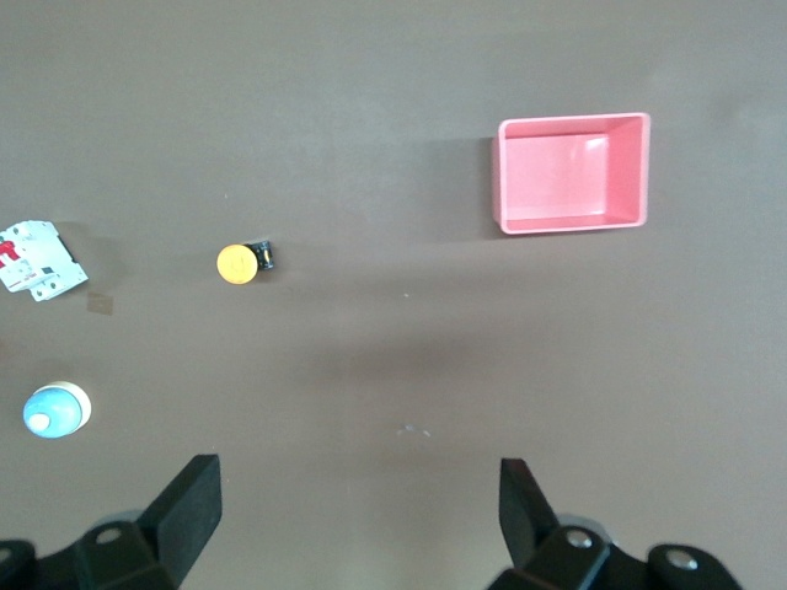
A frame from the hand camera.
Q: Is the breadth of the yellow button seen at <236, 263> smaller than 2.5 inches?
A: Yes
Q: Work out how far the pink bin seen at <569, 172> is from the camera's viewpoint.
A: 21 inches
